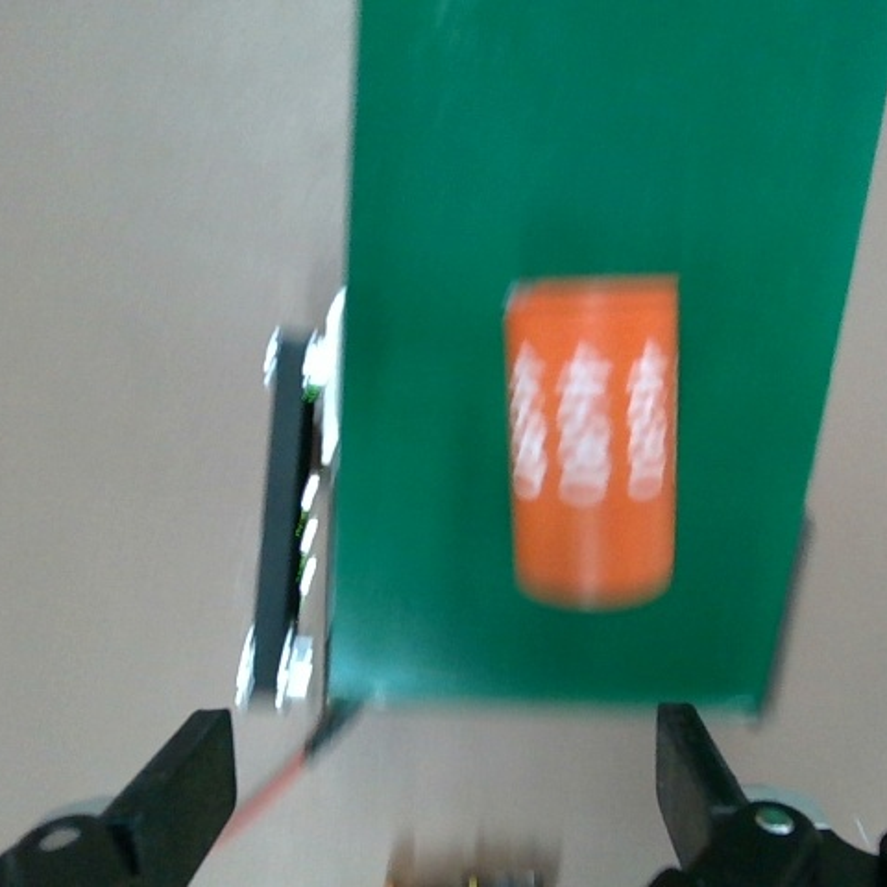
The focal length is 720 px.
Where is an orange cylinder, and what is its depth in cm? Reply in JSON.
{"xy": [592, 446], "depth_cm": 17.8}
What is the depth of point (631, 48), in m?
0.193
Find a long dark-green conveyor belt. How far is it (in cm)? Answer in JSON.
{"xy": [619, 183], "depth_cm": 20.1}
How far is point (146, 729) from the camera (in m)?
0.308
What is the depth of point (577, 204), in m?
0.202
